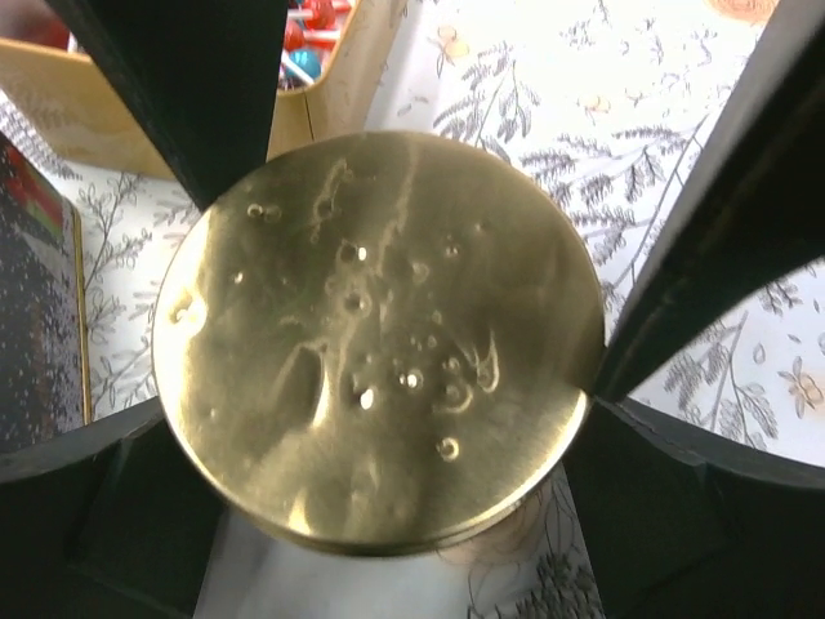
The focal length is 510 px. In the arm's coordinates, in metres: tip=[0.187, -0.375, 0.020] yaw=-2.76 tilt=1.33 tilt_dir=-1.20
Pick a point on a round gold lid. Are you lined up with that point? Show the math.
Round gold lid: at (379, 334)
Where the gripper would land if lowered straight down: (397, 375)
Offset right in the picture ≈ -0.005 m
Offset up in the picture ≈ -0.015 m (measured in the arm's xy plane; from this camera angle, the point appears above the landing spot)
Picture right, in the arm's axes = (cos(yaw), sin(yaw)) = (cos(-2.76), sin(-2.76)) = (-0.928, -0.372)
Picture up, in the arm's axes = (-sin(yaw), cos(yaw)) = (0.372, -0.928)
Move = offset right × picture right + offset up × picture up = -0.005 × (-0.928, -0.372) + (-0.015) × (0.372, -0.928) = (-0.001, 0.016) m
Goal = tip + move = (0.187, -0.375) + (-0.001, 0.016) = (0.186, -0.359) m
Distance to move = √((-0.001)² + 0.016²) = 0.016 m
Lined up (within 0.02 m)? 0.016 < 0.02, so yes
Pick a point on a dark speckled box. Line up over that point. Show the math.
Dark speckled box: at (44, 377)
Where the gripper would land if lowered straight down: (397, 375)
Offset right in the picture ≈ -0.090 m
Offset up in the picture ≈ -0.009 m
Picture right, in the arm's axes = (cos(yaw), sin(yaw)) = (cos(-2.76), sin(-2.76)) = (-0.928, -0.372)
Picture up, in the arm's axes = (-sin(yaw), cos(yaw)) = (0.372, -0.928)
Move = offset right × picture right + offset up × picture up = -0.090 × (-0.928, -0.372) + (-0.009) × (0.372, -0.928) = (0.080, 0.042) m
Goal = tip + move = (0.187, -0.375) + (0.080, 0.042) = (0.267, -0.333) m
Distance to move = √(0.080² + 0.042²) = 0.090 m
Already lined up (within 0.02 m)? 0.090 ≥ 0.02, so no
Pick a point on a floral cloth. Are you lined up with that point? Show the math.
Floral cloth: at (600, 96)
Where the gripper would land if lowered straight down: (397, 375)
Offset right in the picture ≈ 0.083 m
Offset up in the picture ≈ 0.122 m
Picture right, in the arm's axes = (cos(yaw), sin(yaw)) = (cos(-2.76), sin(-2.76)) = (-0.928, -0.372)
Picture up, in the arm's axes = (-sin(yaw), cos(yaw)) = (0.372, -0.928)
Move = offset right × picture right + offset up × picture up = 0.083 × (-0.928, -0.372) + 0.122 × (0.372, -0.928) = (-0.032, -0.144) m
Goal = tip + move = (0.187, -0.375) + (-0.032, -0.144) = (0.155, -0.519) m
Distance to move = √((-0.032)² + (-0.144)²) = 0.148 m
Lined up (within 0.02 m)? 0.148 ≥ 0.02, so no
